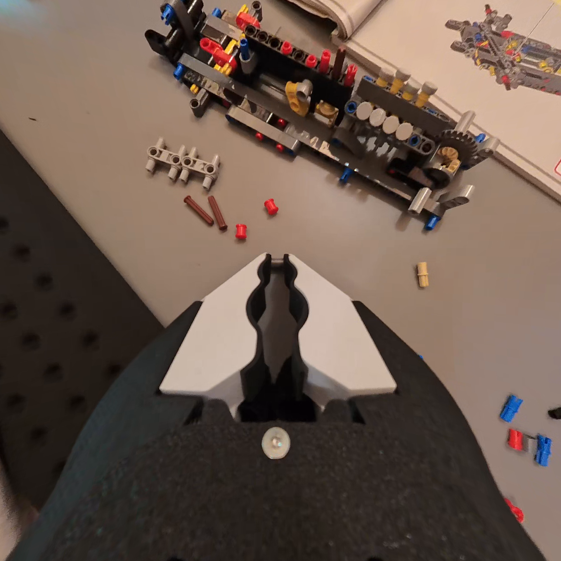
**how far between the surface at (x=73, y=514) and the surface at (x=119, y=12)
Use cm.**
28.6

**how far between the surface at (x=355, y=198) and the surface at (x=256, y=90)
Use cm.**
10.4

**how far between the surface at (x=404, y=247) and the surface at (x=44, y=457)
Use cm.**
23.4

**Which is more close to camera, the surface at (x=73, y=514) or the surface at (x=404, y=247)?**
surface at (x=73, y=514)

**Of the surface at (x=119, y=12) and the surface at (x=44, y=457), which has the smaller depth?**
surface at (x=44, y=457)

**Find the distance between the surface at (x=355, y=198) and the camera. Use cm.**
16.0

**What's the depth of the surface at (x=256, y=90) in this frame? Use cm.**
16.6

**How far does the camera sit from the surface at (x=173, y=116)? Use cm.**
16.6

